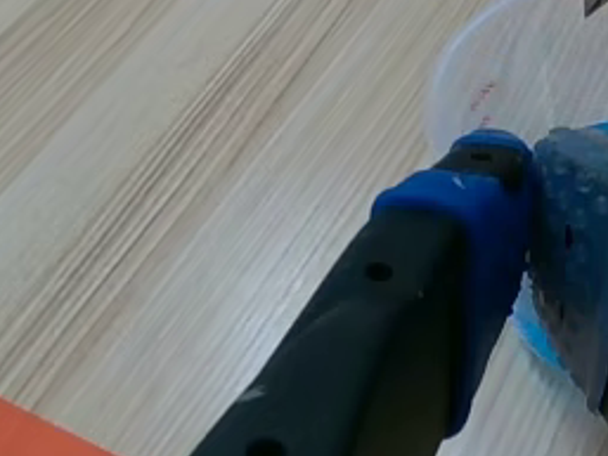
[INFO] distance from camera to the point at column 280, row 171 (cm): 34.7
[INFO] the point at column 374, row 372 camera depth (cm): 7.9
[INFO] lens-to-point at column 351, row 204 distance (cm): 32.6
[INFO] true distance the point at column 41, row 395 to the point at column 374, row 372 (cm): 25.3
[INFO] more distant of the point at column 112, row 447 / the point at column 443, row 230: point at column 112, row 447
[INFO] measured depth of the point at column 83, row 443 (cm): 29.6
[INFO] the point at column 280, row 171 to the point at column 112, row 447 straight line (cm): 11.3
